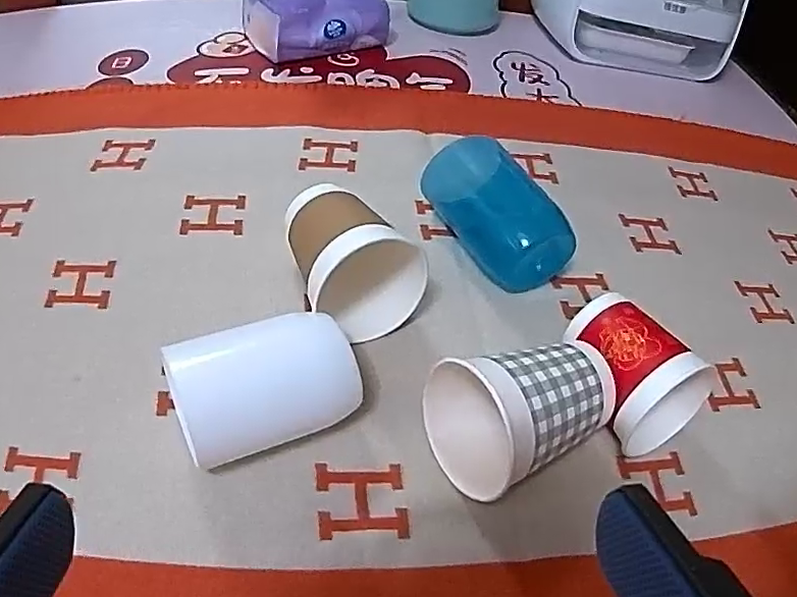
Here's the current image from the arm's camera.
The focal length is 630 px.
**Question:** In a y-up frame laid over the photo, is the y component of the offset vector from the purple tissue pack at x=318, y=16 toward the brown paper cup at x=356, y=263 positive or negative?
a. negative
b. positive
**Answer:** a

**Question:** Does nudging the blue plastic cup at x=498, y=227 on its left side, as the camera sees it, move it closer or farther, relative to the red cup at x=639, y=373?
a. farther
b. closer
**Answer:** b

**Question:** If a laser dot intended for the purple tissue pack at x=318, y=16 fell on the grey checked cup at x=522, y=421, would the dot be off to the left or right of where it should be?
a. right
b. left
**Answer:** a

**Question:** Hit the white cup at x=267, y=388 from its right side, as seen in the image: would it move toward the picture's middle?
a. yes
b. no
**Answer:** b

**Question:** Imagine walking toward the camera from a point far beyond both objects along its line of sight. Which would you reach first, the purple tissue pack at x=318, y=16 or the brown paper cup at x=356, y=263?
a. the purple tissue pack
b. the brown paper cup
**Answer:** a

